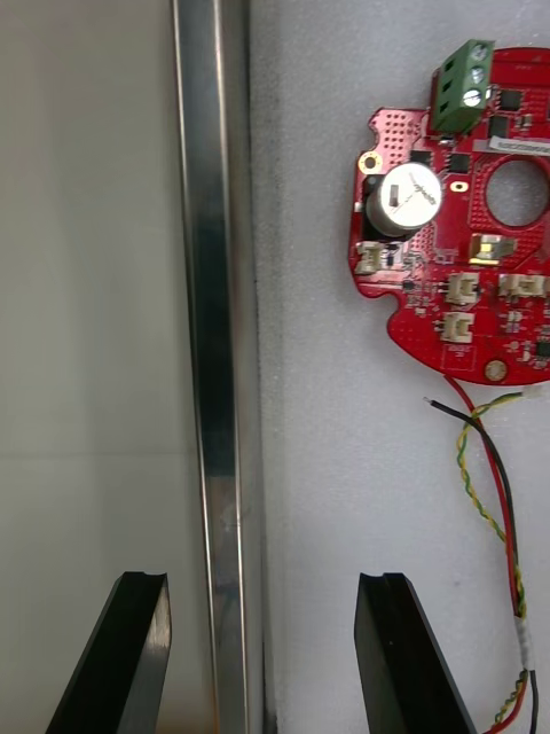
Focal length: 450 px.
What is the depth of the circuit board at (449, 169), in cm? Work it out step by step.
Real size: about 8.2 cm
Endpoints: (449, 57), (449, 375)
Size in pixels = 375 - 57 = 318 px
Distance from the camera = focal length * real size / size in pixels = 450 * 8.2 / 318 = 11.6 cm
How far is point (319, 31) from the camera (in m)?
0.12
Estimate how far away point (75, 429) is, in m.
0.16
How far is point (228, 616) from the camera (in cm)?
14.3
